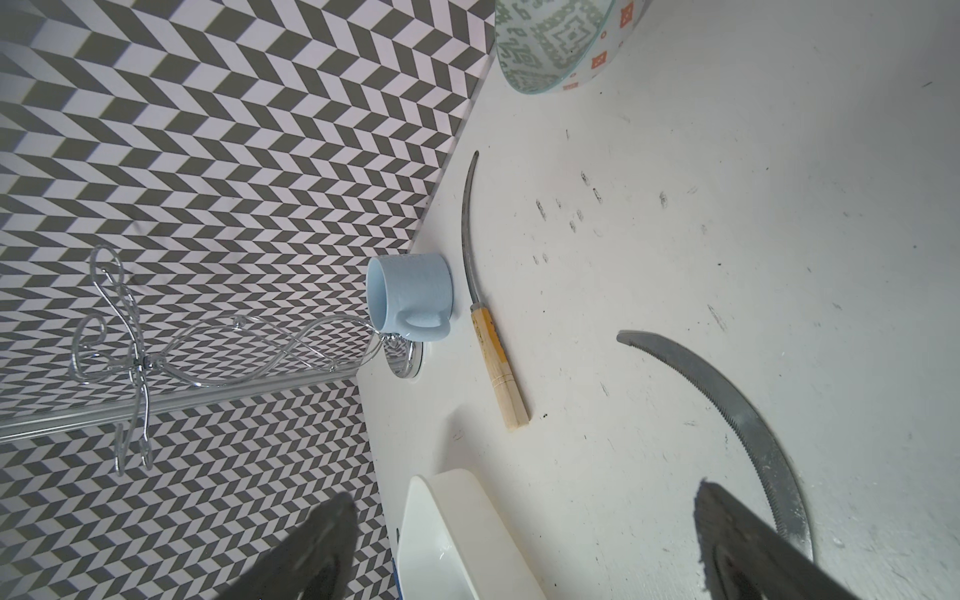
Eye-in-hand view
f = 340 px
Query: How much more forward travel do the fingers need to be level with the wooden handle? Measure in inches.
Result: About 8.6 inches.
